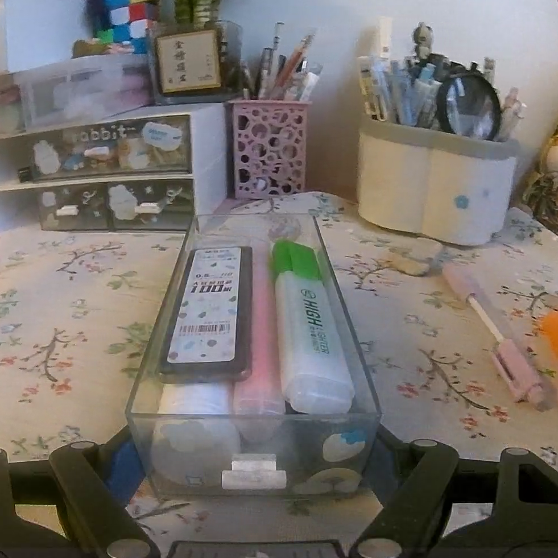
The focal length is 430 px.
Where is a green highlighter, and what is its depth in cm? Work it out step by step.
Pixel: (309, 324)
Endpoints: (278, 331), (336, 325)
Apparent size = sqrt((336 - 278)^2 + (331 - 325)^2) = 58 px
Physical size ≈ 2.1 cm
Distance from the camera = focal length * physical size / apparent size = 430 * 2.1 / 58 = 15.6 cm
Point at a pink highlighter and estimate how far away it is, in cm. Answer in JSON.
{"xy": [261, 341], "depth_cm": 14.8}
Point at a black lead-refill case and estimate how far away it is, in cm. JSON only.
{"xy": [210, 313], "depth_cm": 15.6}
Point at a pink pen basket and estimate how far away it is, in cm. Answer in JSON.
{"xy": [269, 148], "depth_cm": 36.4}
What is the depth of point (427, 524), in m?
0.064
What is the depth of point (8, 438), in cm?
15.2
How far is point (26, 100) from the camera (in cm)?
25.2
